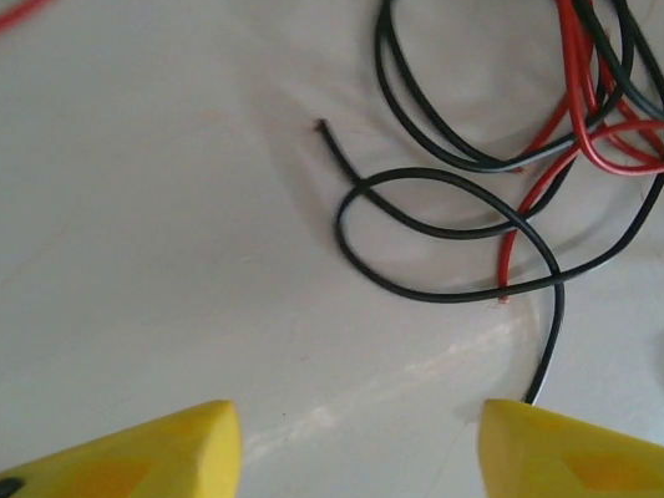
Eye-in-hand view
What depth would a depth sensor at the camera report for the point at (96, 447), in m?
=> 0.075 m.
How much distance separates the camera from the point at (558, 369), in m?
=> 0.173 m.
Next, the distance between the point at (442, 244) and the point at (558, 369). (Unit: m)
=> 0.065 m.
